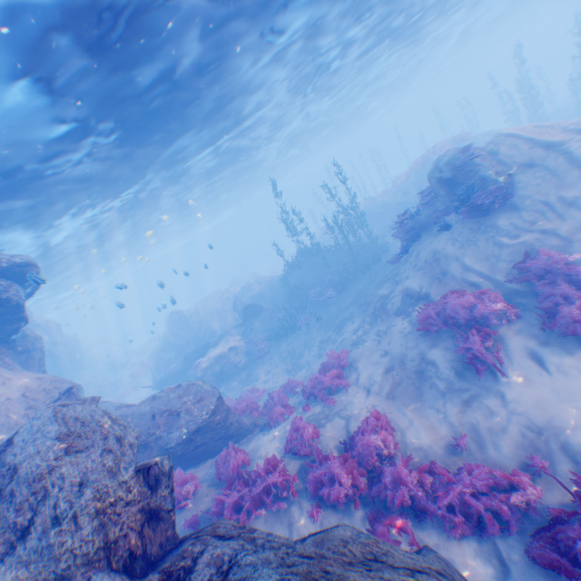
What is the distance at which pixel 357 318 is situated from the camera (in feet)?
49.9

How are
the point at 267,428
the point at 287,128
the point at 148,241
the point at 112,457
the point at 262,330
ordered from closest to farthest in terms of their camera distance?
the point at 112,457 < the point at 267,428 < the point at 262,330 < the point at 287,128 < the point at 148,241

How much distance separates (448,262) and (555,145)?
5.29 meters

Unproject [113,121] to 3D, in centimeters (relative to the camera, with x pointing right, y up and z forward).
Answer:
(-703, 674, 1157)

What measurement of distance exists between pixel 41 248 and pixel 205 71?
662 inches

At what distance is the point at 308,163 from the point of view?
62.7m

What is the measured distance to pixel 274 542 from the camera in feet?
13.6

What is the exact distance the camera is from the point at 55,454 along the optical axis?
4910 millimetres

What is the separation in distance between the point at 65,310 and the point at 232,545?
68.5 meters

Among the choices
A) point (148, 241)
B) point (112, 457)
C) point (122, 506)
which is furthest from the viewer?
point (148, 241)

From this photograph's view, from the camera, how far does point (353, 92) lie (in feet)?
93.6

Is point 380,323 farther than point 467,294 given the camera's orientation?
Yes

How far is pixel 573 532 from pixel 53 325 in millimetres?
32856

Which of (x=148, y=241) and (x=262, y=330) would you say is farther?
(x=148, y=241)

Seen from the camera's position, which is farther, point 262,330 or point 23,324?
point 262,330

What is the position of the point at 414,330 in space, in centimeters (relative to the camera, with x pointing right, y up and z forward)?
(433, -141, 1014)

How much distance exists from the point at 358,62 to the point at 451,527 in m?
26.6

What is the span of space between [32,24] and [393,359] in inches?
517

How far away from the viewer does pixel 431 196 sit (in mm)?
13539

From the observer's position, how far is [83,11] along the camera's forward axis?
7.02 metres

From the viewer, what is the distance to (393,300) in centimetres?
1228

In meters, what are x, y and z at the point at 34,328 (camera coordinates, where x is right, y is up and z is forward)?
(-20.62, -3.03, 23.36)

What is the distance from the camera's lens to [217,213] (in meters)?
54.2
